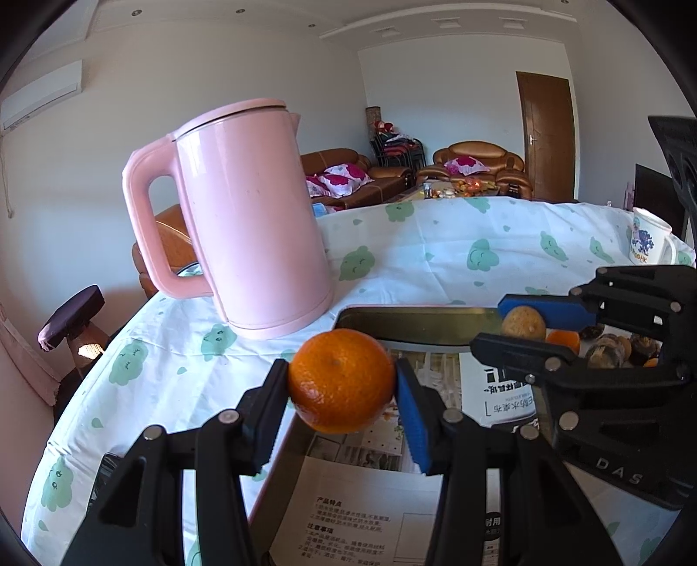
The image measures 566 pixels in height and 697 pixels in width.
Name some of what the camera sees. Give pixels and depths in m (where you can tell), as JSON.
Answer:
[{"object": "white mug", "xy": [649, 240]}, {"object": "tall pink kettle", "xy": [248, 217], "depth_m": 0.218}, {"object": "cloud-print tablecloth", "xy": [435, 252], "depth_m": 0.344}, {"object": "bright orange mandarin", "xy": [341, 380], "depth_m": 0.097}, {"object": "metal tray", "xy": [417, 322], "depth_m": 0.206}]

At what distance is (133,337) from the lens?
0.252 meters

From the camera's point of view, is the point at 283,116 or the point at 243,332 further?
the point at 243,332

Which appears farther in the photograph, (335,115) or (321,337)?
(335,115)

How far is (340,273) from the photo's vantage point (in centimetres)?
35.3

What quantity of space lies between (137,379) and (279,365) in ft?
0.752

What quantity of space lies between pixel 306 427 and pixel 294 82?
368.3 centimetres

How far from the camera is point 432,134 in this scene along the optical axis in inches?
137.47

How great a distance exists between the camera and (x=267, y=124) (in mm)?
187

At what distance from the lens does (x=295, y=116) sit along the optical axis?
0.750 feet

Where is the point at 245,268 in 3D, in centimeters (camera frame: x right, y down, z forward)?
(-8.9, -2.7, 23.8)

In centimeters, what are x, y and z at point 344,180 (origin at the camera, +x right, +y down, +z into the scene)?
(3.3, -119.7, 254.7)

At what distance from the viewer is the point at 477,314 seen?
183mm

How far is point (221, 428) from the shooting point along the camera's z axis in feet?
0.220

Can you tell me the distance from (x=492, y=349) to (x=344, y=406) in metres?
0.073

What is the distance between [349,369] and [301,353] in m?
0.022

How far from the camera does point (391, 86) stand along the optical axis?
131.40 inches
